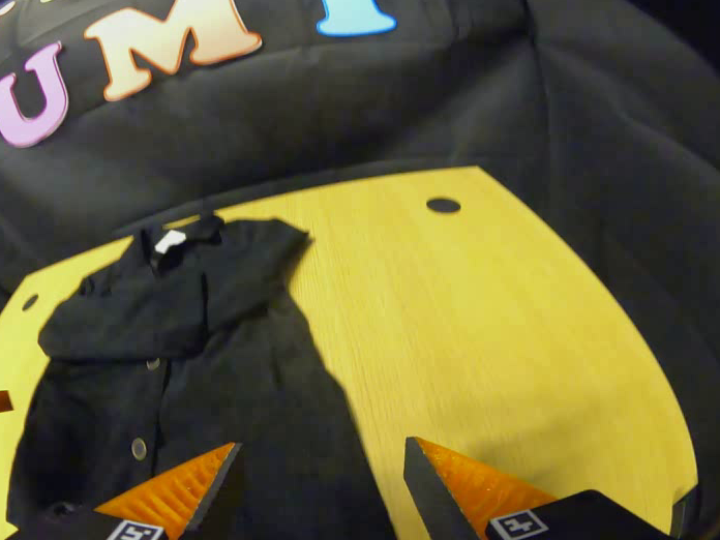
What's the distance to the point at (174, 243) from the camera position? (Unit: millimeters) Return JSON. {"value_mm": 462}
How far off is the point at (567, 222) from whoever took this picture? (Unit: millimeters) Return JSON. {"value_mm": 830}
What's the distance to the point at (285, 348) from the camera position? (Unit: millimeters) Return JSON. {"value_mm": 295}
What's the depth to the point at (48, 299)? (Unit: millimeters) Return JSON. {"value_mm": 459}
